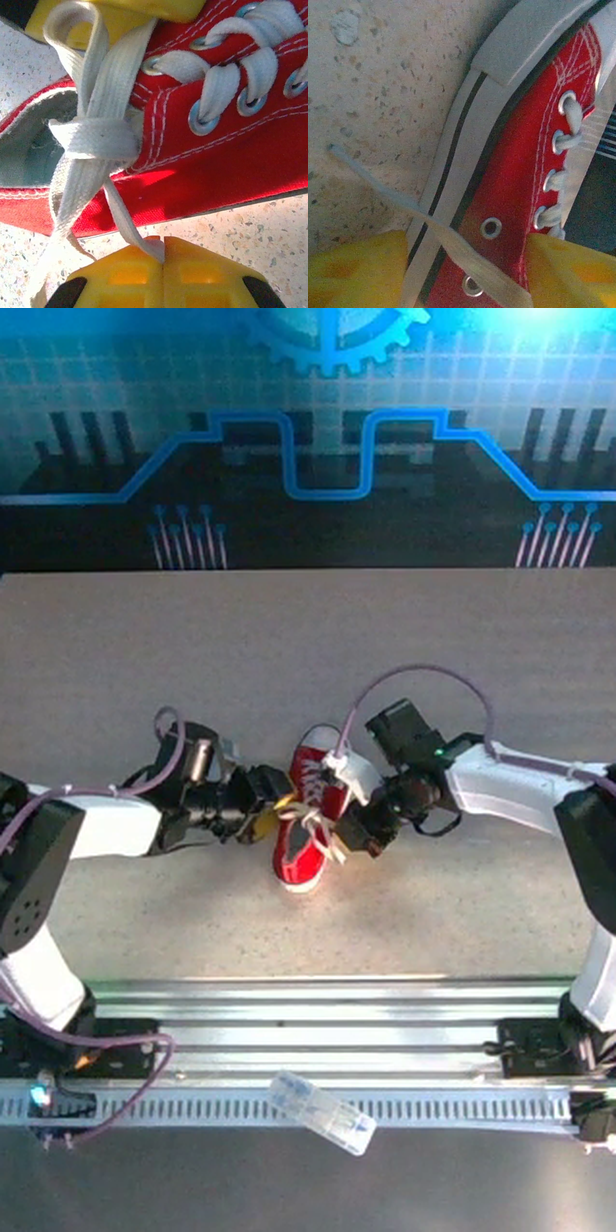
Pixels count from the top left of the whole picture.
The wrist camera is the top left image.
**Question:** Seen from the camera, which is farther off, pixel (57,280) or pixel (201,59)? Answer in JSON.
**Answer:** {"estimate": "pixel (57,280)"}

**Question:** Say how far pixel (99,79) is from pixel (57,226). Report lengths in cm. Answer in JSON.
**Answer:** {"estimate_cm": 3.8}

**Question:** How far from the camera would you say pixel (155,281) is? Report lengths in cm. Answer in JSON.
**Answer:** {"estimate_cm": 6.1}

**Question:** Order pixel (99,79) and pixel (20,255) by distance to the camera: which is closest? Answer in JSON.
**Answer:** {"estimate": "pixel (99,79)"}

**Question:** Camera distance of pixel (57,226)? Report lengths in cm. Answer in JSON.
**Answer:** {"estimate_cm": 6.4}

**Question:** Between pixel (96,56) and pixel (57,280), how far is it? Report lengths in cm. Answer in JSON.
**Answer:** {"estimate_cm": 14.4}

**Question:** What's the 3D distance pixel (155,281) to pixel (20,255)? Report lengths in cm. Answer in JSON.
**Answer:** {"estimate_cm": 14.4}

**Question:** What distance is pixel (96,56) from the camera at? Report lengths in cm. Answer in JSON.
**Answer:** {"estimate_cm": 6.2}

